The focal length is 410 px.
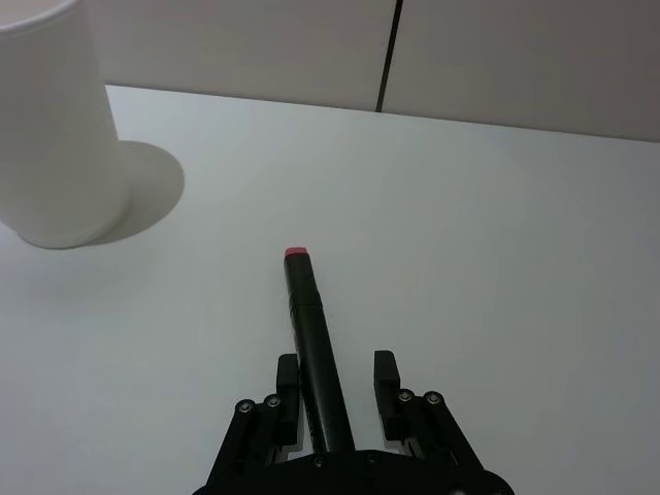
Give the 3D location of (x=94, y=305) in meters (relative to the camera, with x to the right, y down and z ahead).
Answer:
(-0.119, 0.029, 0.205)

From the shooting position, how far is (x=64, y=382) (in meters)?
0.18

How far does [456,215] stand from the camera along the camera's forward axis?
25.6 centimetres

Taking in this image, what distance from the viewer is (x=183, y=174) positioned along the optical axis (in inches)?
10.36

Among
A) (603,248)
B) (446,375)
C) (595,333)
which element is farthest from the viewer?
(603,248)

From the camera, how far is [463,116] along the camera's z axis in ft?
1.05

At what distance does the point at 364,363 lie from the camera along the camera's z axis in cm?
19.6

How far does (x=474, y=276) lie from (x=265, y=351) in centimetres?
12.3

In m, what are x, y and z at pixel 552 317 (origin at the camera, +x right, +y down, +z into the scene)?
(0.122, 0.038, 0.219)

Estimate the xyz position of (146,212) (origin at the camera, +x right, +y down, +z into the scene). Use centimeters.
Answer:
(-10.9, -2.1, 24.3)

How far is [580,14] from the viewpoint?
0.26 m

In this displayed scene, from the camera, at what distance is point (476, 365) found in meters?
0.20

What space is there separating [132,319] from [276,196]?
10.9cm

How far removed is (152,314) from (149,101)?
183 millimetres

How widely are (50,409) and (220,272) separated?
0.315 ft

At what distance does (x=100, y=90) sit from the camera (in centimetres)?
19.5

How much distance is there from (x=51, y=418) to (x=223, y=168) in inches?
6.51

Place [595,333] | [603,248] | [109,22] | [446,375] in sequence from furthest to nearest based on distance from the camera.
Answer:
[109,22] → [603,248] → [595,333] → [446,375]

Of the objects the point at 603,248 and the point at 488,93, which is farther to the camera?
the point at 488,93

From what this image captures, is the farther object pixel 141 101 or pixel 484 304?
pixel 141 101

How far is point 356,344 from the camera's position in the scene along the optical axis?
201 millimetres
